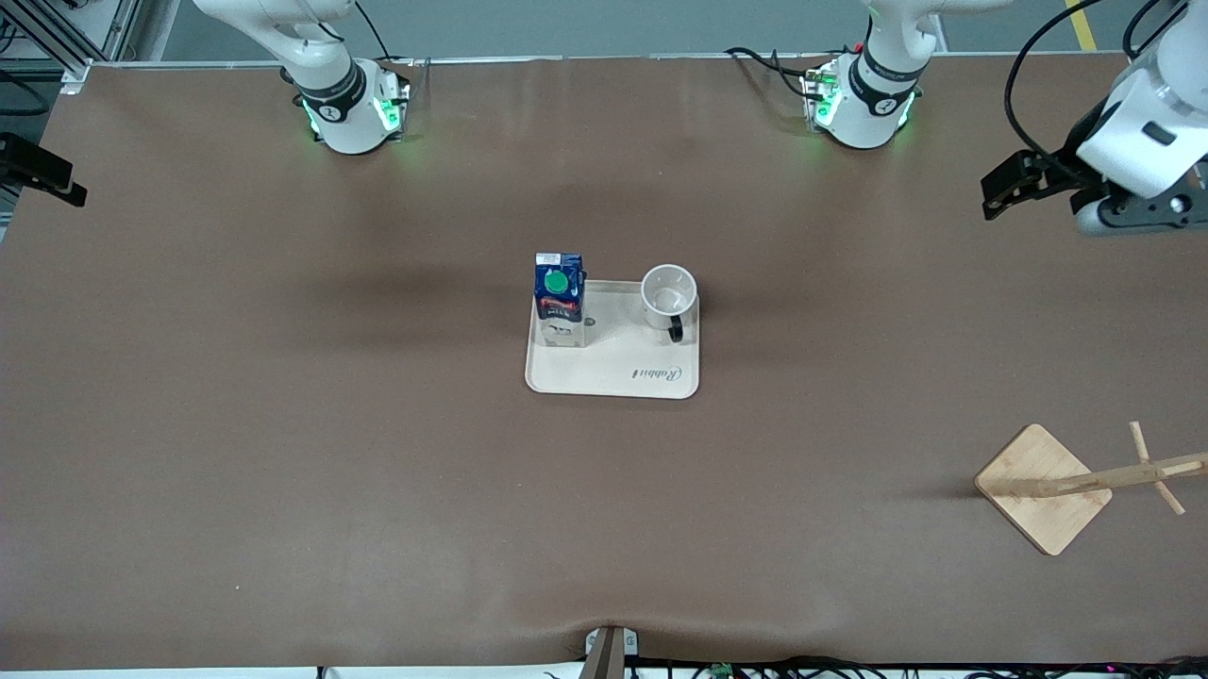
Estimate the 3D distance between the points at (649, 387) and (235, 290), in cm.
80.6
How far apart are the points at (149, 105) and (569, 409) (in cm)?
114.1
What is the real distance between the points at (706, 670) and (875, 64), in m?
1.052
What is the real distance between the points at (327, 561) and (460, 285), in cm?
52.3
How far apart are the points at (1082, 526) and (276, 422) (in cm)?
135.3
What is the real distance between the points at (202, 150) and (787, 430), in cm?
129.7
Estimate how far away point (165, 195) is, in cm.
126.4
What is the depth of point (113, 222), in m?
1.243
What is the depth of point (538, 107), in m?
1.304
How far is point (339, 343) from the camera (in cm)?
114.2
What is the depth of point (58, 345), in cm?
114.3
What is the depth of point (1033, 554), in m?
0.987
